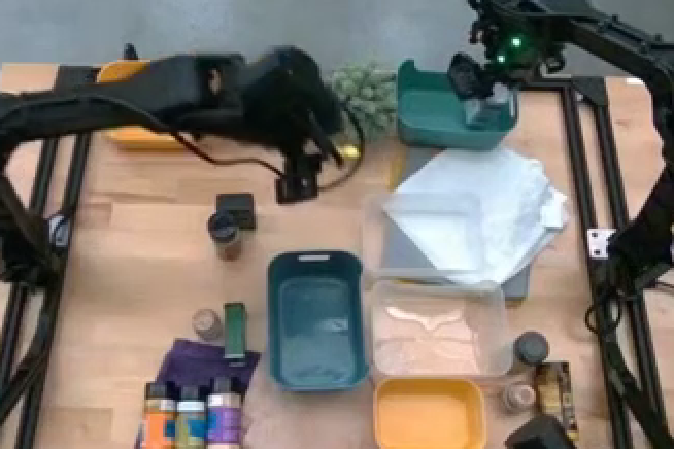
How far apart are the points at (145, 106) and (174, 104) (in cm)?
3.0
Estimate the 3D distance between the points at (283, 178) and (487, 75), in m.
0.406
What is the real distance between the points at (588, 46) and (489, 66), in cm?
21.9
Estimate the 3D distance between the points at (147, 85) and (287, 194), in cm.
21.3
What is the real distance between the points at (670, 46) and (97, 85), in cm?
62.3
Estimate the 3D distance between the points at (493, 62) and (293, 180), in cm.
41.0
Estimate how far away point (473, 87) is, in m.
0.988
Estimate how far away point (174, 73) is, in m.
0.652
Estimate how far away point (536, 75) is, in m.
1.033
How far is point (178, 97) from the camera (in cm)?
63.9
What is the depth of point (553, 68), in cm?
101.0
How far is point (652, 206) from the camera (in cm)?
85.0
